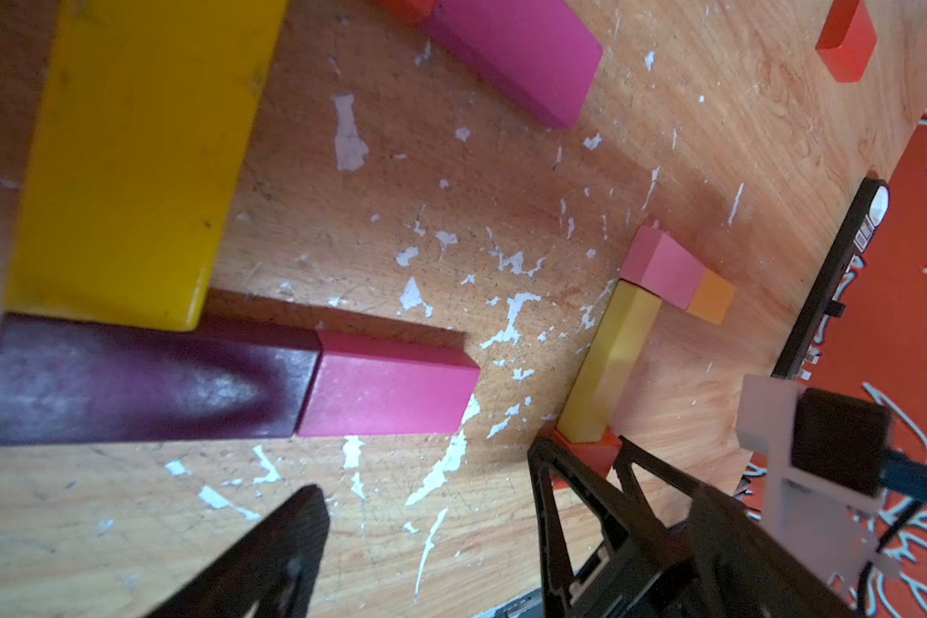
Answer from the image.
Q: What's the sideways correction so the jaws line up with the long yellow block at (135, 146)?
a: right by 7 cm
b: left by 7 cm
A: b
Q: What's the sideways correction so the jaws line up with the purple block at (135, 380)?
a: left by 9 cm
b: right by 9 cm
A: a
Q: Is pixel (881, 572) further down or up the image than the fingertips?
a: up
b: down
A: b
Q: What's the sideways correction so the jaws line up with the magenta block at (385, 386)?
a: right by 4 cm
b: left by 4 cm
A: b
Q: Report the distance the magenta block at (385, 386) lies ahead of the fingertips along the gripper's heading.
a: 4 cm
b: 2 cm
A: a
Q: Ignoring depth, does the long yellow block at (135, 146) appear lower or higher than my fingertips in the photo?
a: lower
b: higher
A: b
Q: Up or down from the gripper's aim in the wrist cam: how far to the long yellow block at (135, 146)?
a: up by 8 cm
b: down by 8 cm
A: a
